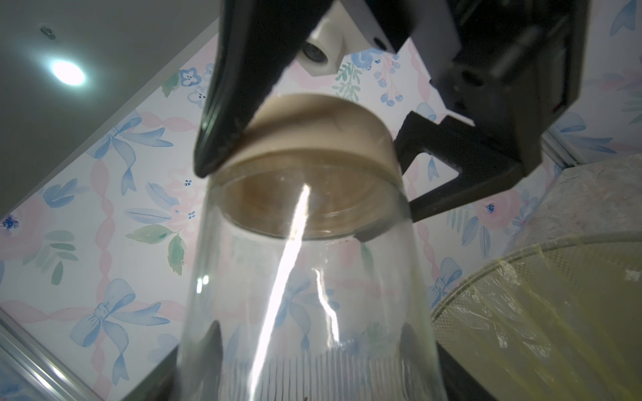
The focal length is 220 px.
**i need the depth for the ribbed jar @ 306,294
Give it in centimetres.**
Approximately 6.3 centimetres

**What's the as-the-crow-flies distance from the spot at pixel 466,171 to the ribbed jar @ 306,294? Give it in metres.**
Approximately 0.092 metres

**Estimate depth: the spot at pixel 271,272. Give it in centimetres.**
Approximately 6.7 centimetres

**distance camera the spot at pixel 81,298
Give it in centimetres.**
Approximately 48.2 centimetres

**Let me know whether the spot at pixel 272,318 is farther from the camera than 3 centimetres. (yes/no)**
Yes

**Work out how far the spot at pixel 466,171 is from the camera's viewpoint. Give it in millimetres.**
Approximately 105 millimetres

